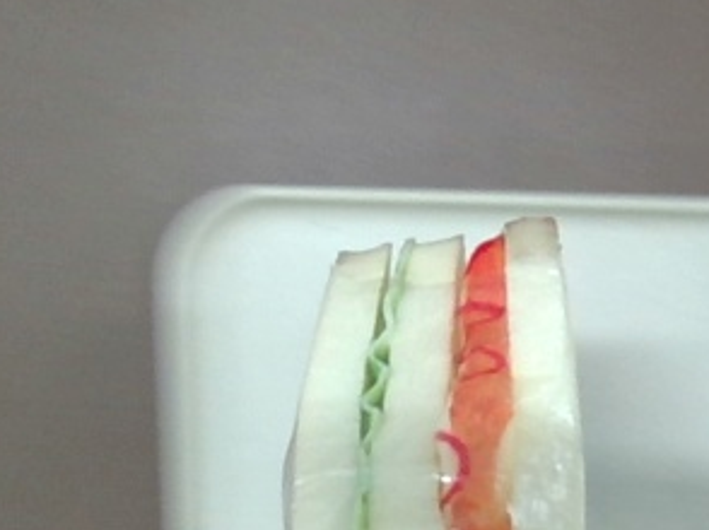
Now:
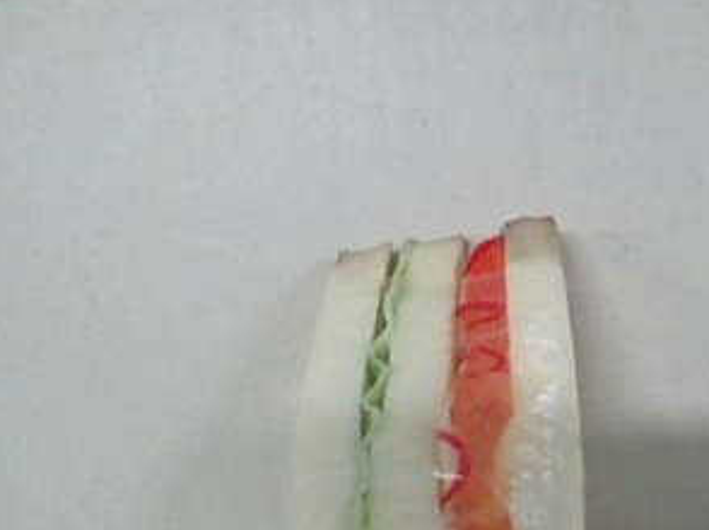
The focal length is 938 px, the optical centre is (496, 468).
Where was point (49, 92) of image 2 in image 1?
hidden
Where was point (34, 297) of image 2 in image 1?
hidden
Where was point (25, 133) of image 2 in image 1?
hidden
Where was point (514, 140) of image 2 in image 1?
out of view
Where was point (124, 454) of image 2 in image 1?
hidden
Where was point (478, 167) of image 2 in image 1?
out of view
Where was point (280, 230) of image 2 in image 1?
[612, 375]
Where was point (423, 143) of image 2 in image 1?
[707, 332]
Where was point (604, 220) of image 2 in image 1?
out of view
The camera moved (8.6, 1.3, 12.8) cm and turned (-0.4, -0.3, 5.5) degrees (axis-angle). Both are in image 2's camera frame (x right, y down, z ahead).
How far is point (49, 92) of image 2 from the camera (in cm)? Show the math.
In image 1: hidden, so can't triangulate
Estimated depth ≈ 20.0 cm
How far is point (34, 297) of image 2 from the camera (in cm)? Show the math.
In image 1: hidden, so can't triangulate
Estimated depth ≈ 20.8 cm
